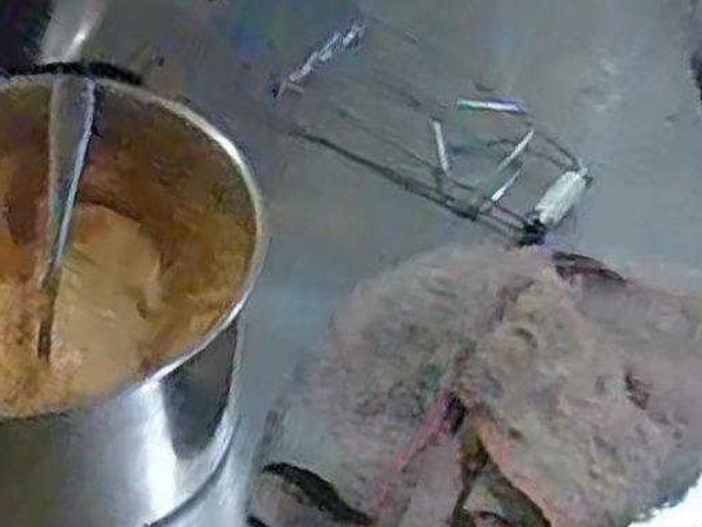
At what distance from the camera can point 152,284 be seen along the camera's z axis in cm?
54.4

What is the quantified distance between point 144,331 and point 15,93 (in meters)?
0.130

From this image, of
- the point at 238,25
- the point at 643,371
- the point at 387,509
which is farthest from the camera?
the point at 238,25

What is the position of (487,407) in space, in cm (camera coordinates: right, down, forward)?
(6.2, 6.5, 50.7)

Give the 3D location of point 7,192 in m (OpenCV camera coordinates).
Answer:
(-0.169, -0.035, 0.536)

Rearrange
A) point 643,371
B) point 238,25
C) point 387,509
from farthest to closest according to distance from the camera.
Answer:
point 238,25 → point 643,371 → point 387,509

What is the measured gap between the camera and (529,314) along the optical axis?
1.765ft

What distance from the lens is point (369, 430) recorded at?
0.516 metres

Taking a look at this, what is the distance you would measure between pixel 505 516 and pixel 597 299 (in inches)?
5.41

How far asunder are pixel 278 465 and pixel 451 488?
0.079 meters

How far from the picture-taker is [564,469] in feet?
1.635

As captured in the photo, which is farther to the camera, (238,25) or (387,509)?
(238,25)

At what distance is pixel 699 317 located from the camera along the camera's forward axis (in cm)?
60.6

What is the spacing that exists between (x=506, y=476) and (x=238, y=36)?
18.74 inches

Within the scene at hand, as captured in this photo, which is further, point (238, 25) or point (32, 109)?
point (238, 25)

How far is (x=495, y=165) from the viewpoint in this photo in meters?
0.721

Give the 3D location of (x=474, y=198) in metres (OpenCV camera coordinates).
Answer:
(0.072, -0.038, 0.657)

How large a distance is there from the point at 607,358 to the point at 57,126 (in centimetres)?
28.9

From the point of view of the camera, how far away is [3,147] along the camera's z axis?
530 mm

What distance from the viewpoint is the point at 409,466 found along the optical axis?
0.505 meters

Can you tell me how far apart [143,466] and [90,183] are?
5.53 inches

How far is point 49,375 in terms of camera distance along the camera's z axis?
51.5cm

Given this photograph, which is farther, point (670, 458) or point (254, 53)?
point (254, 53)
